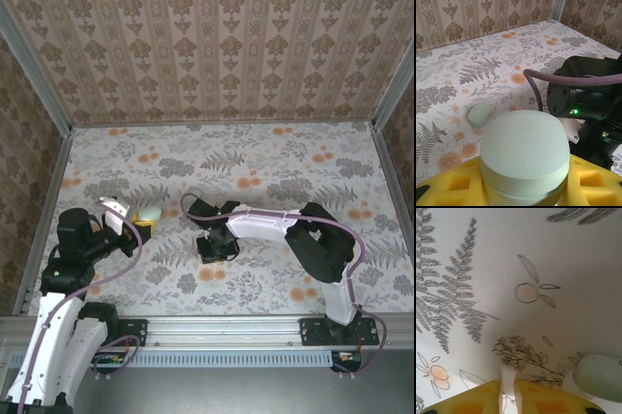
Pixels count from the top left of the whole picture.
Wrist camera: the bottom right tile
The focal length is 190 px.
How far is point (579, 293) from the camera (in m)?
0.065
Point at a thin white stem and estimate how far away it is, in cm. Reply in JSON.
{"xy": [508, 374], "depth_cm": 9.0}
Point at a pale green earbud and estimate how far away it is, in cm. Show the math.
Location: (609, 384)
Edge pixels: (601, 398), (615, 357)
Apparent span = sqrt((615 - 601)**2 + (398 - 357)**2) = 43 px
Actual span ~ 1.6 cm
Distance = focal length * actual span / apparent span = 190 * 1.6 / 43 = 7.1 cm
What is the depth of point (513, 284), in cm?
7.0
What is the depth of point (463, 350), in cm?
9.0
